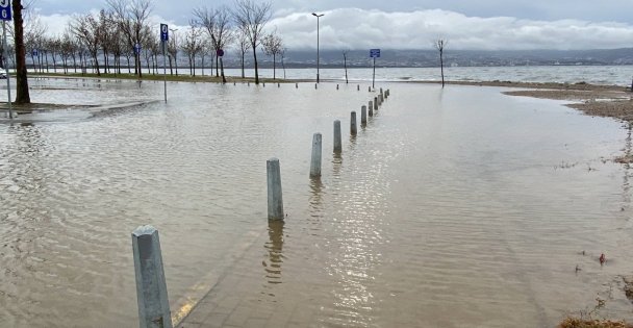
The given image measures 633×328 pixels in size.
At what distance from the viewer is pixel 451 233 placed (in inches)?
256

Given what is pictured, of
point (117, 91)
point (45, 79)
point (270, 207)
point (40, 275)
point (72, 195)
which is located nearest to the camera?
point (40, 275)

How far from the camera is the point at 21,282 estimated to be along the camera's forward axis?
4930 millimetres

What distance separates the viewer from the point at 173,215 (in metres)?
7.22

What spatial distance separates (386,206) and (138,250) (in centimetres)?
482

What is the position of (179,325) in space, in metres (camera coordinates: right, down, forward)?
(-1.14, 1.35, 4.17)

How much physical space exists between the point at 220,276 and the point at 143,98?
28679 millimetres

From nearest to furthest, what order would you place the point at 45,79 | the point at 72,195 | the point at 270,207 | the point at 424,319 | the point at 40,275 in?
the point at 424,319
the point at 40,275
the point at 270,207
the point at 72,195
the point at 45,79

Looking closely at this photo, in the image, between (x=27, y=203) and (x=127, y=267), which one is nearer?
(x=127, y=267)

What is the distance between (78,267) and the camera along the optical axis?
17.5 feet

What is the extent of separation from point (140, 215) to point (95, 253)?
4.88 ft

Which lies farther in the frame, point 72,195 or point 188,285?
point 72,195

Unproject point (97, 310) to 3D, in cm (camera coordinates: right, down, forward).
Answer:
(-194, 130, 443)

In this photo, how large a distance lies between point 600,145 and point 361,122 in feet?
25.6

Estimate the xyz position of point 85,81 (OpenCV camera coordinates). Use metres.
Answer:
(-26.00, -9.27, 56.34)

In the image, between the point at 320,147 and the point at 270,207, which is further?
the point at 320,147

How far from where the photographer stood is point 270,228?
6.67 m

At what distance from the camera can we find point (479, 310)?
174 inches

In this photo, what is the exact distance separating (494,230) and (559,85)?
2059 inches

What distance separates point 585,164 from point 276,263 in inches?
347

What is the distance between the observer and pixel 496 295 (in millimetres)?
4723

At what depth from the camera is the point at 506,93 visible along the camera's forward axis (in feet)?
136

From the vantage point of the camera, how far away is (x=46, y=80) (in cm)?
5881
